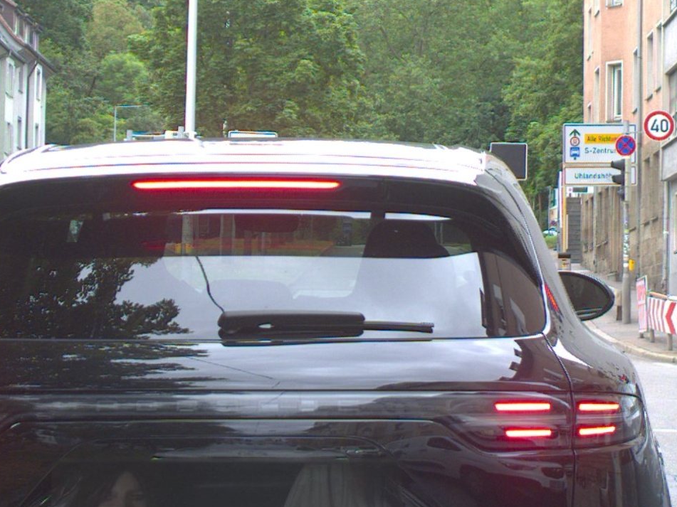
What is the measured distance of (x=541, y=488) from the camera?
502cm

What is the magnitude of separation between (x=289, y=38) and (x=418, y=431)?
2348 inches

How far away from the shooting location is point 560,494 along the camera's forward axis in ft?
16.4

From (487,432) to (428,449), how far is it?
14cm

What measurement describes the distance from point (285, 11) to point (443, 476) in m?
56.6

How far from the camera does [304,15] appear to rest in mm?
61116

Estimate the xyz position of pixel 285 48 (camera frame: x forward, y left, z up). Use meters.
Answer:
(61.25, 1.33, 5.12)

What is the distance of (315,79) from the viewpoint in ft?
199

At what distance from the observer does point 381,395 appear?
4.90 m

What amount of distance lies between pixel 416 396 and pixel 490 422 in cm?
17

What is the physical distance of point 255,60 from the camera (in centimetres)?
6114

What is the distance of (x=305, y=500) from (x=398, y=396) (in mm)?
342

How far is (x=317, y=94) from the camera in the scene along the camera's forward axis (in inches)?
2406

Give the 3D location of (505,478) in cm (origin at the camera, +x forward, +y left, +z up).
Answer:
(508, -35, -46)

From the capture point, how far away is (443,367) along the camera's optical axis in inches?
194

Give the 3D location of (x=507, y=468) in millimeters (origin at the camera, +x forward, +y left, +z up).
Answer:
(4963, -344, -434)

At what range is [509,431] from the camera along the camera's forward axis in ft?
16.1

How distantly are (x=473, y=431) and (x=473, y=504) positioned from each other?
0.14 metres
